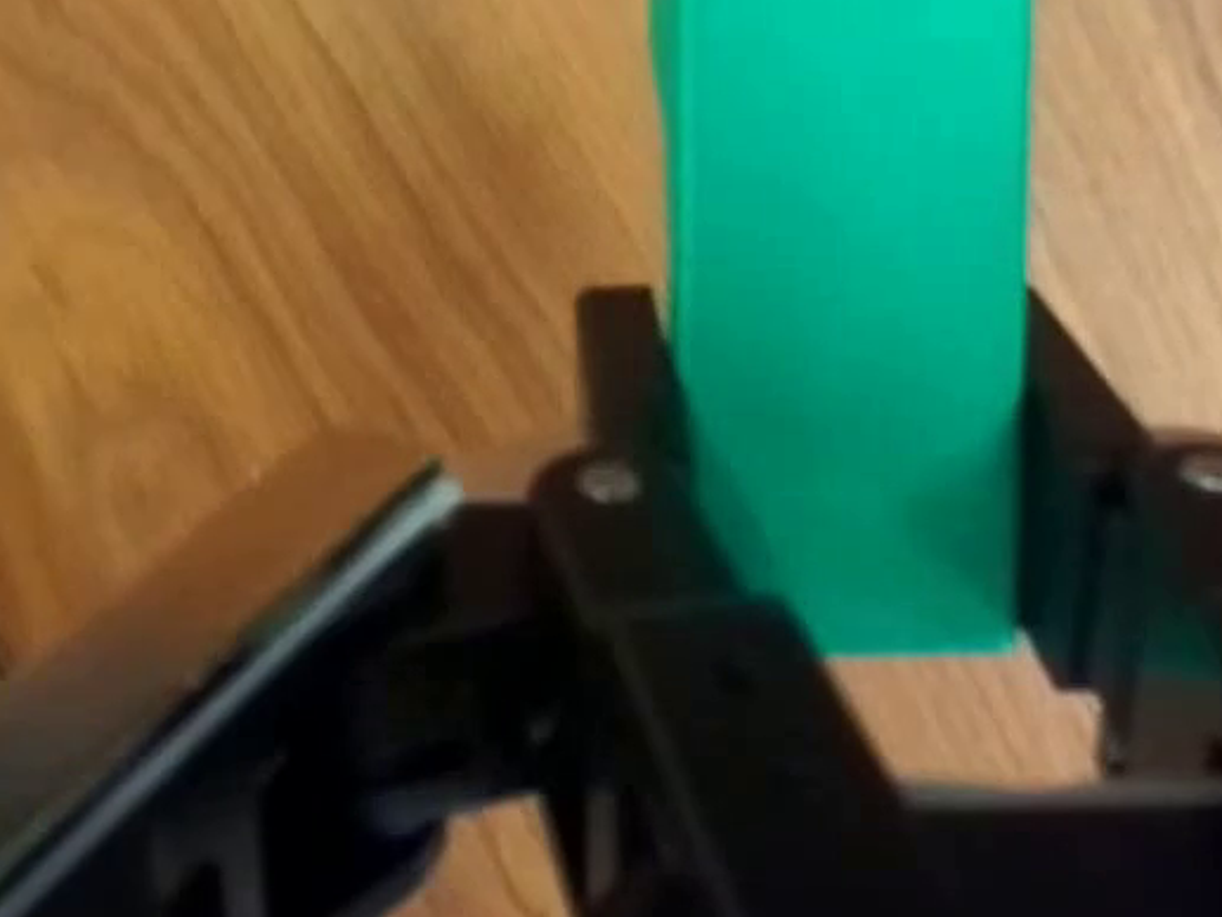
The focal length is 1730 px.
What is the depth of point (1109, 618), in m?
0.13
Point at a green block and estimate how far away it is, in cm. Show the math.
Position in the image: (837, 62)
Opposite edges: (665, 307), (1022, 304)
Apparent size = sqrt((1022 - 665)^2 + (307 - 304)^2) = 357 px
Real size ≈ 3.1 cm
Depth = focal length * real size / apparent size = 1730 * 3.1 / 357 = 15.0 cm
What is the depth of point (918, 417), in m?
0.15
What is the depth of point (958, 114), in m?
0.15
